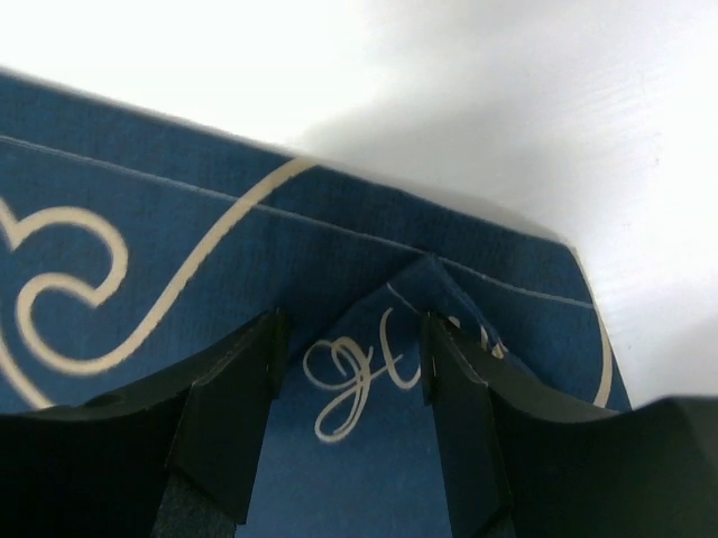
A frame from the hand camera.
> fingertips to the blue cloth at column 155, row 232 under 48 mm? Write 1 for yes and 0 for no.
0
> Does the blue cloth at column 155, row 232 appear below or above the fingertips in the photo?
above
